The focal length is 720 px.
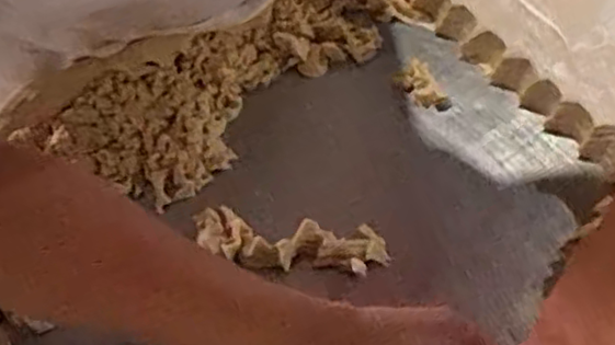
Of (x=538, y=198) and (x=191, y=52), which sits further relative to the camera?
(x=191, y=52)

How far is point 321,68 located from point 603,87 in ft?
0.710

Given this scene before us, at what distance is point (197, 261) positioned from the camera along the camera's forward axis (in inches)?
16.86

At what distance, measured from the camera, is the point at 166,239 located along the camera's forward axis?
0.427m

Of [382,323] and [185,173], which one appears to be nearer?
[382,323]

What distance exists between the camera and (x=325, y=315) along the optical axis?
1.397 feet

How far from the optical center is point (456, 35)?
0.589m

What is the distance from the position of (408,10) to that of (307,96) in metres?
0.155

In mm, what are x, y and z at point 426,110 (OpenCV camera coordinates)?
(93, -49, 563)

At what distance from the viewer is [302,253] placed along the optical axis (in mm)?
501

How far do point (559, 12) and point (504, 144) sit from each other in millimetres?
109

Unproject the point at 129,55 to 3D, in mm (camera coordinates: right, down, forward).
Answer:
(-137, -90, 570)

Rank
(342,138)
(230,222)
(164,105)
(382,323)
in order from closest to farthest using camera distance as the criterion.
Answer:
(382,323) → (230,222) → (164,105) → (342,138)

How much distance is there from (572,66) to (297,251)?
0.805 ft

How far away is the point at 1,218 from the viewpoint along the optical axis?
1.287 ft

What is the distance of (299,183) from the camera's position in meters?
0.707

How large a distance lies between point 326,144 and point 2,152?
370 mm

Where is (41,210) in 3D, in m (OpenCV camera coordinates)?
(-0.146, 0.021, 0.404)

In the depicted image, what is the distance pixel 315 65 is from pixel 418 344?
260mm

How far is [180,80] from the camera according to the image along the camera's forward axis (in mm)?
569

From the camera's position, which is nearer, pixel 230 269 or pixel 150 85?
pixel 230 269

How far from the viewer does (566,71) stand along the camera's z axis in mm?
531

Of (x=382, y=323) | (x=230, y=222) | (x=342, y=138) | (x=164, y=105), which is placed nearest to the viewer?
(x=382, y=323)
